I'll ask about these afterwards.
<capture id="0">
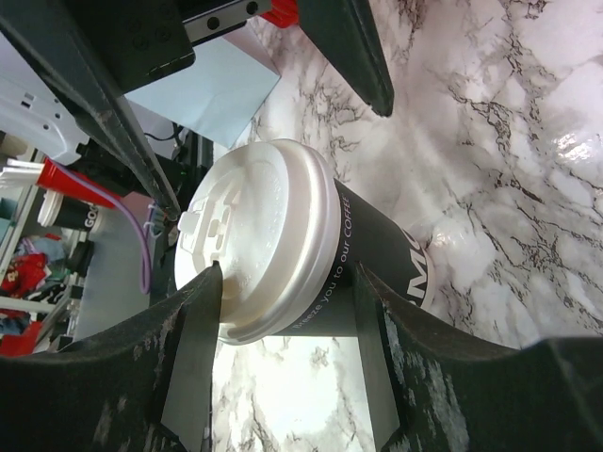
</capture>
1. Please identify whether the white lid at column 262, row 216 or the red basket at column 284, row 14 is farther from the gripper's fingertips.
The red basket
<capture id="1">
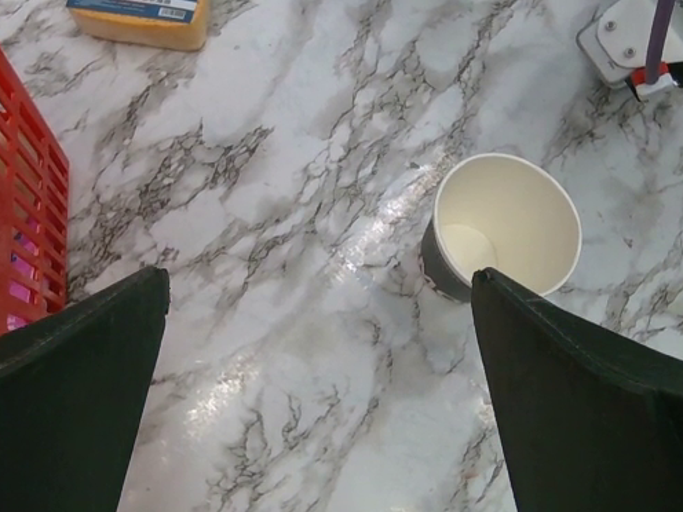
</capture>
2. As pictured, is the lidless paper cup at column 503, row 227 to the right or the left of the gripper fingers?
Right
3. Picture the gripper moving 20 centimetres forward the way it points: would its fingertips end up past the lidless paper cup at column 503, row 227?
Yes
